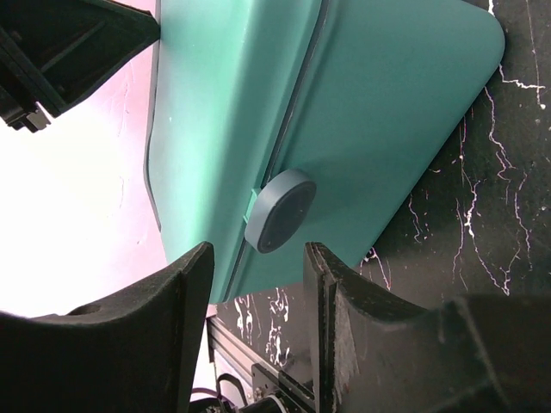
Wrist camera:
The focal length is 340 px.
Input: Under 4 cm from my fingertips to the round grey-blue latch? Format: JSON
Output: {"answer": true}
